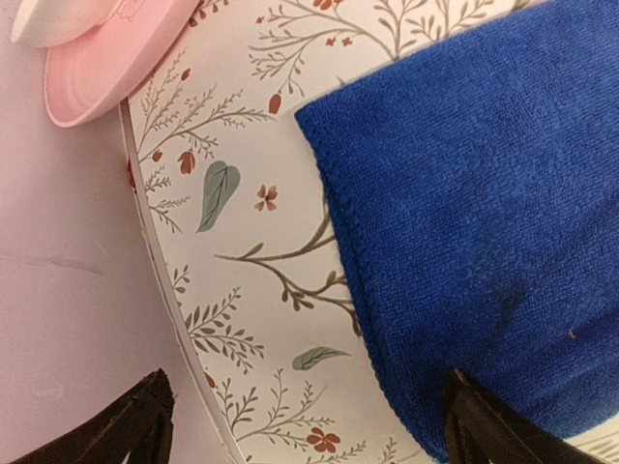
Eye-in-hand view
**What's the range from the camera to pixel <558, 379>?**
7.4 cm

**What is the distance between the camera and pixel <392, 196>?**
10.1 cm

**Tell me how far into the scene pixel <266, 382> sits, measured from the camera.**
12.9 cm

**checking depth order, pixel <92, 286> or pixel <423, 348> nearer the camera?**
Pixel <423, 348>

